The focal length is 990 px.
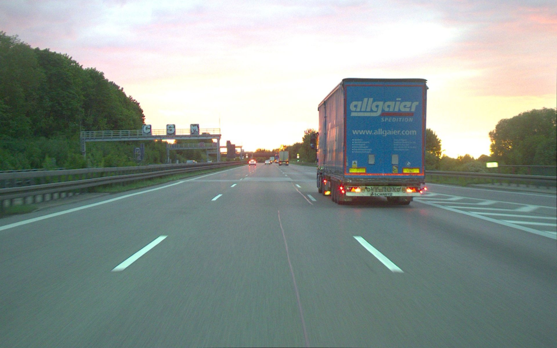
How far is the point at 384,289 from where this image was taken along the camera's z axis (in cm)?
1159

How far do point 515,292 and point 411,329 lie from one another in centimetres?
298

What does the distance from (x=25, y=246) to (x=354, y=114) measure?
14627mm

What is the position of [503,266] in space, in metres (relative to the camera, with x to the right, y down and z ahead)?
(3.20, 1.35, 13.98)

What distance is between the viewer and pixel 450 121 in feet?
97.3

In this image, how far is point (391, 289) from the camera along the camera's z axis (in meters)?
11.6

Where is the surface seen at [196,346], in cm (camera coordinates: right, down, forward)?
(-65, 142, 809)

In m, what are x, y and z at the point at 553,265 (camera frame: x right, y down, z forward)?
(3.95, 1.34, 14.18)

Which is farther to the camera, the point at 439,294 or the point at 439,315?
the point at 439,294

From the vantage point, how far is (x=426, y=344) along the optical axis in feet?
26.5

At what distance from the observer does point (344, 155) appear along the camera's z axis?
3443cm

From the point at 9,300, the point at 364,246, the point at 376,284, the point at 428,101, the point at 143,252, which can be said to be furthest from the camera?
the point at 428,101

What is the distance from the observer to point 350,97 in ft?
105

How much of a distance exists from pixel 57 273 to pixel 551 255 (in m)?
7.55

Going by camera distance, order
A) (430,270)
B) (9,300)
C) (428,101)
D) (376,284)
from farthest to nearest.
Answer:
(428,101) → (430,270) → (376,284) → (9,300)

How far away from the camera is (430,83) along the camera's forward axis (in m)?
29.7

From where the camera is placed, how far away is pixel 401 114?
97.3ft

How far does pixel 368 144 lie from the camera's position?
97.4ft

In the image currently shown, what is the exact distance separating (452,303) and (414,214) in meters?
15.9

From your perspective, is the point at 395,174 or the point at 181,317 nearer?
the point at 181,317

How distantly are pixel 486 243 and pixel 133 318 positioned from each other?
957 cm

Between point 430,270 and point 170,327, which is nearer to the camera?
point 170,327

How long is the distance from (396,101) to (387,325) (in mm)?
21021
